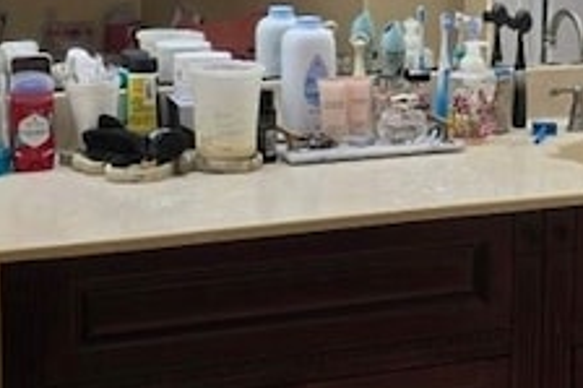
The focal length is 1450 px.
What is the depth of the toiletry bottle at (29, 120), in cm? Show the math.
Edge pixels: (30, 52), (33, 172)
Real span ~ 17.2 cm
Span in pixels = sqrt((33 - 30)**2 + (172 - 52)**2) = 120 px
Depth = focal length * real span / span in pixels = 1450 * 17.2 / 120 = 207.8 cm
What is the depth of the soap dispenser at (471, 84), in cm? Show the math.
Edge pixels: (471, 39), (471, 142)
Real span ~ 16.8 cm
Span in pixels = 142 - 39 = 103 px
Depth = focal length * real span / span in pixels = 1450 * 16.8 / 103 = 236.5 cm
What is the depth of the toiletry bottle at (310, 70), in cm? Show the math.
Edge pixels: (311, 16), (302, 139)
Real span ~ 19.4 cm
Span in pixels = sqrt((311 - 302)**2 + (139 - 16)**2) = 123 px
Depth = focal length * real span / span in pixels = 1450 * 19.4 / 123 = 228.7 cm
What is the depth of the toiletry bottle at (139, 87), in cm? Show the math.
Edge pixels: (138, 51), (139, 133)
Real span ~ 12.4 cm
Span in pixels = sqrt((139 - 138)**2 + (133 - 51)**2) = 82 px
Depth = focal length * real span / span in pixels = 1450 * 12.4 / 82 = 219.3 cm
